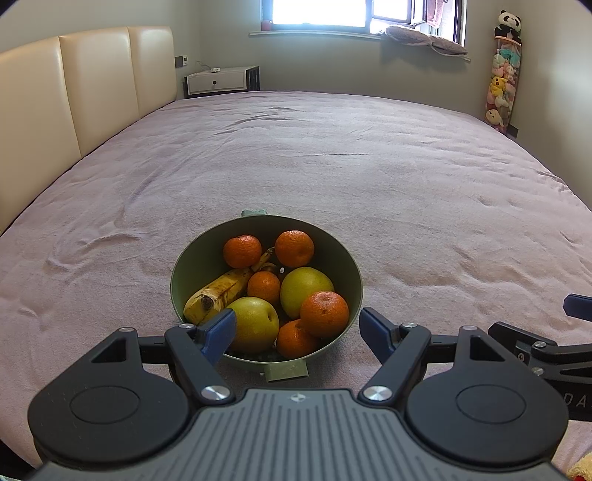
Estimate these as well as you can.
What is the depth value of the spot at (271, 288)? 12.2 in
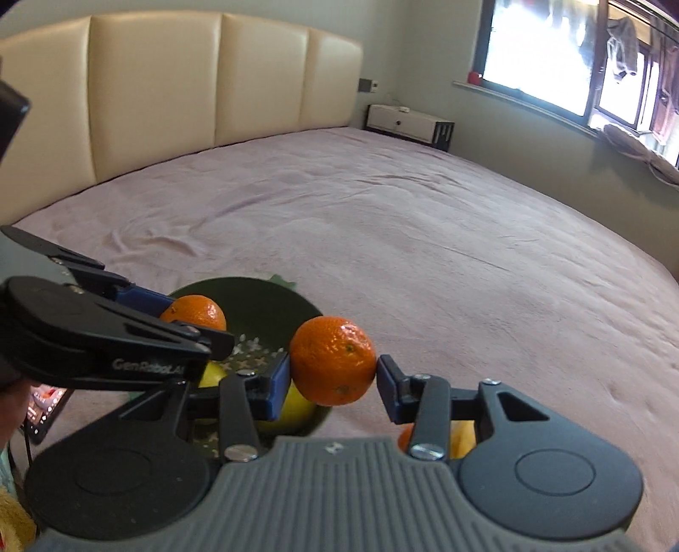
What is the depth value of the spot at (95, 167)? 27.2 in
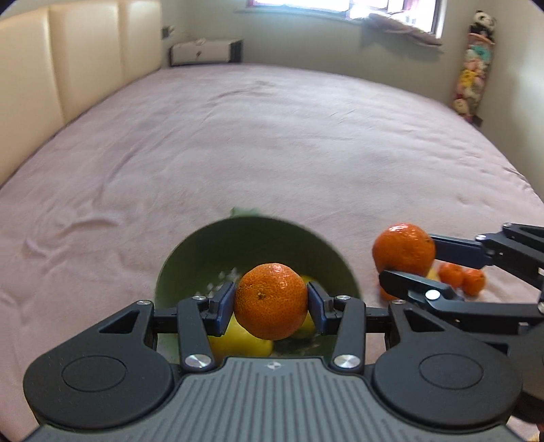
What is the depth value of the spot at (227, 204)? 16.4 in
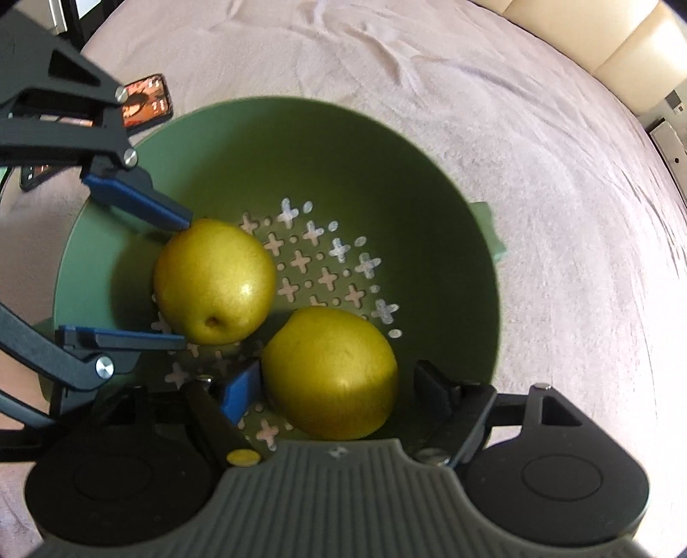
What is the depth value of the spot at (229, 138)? 5.8 in
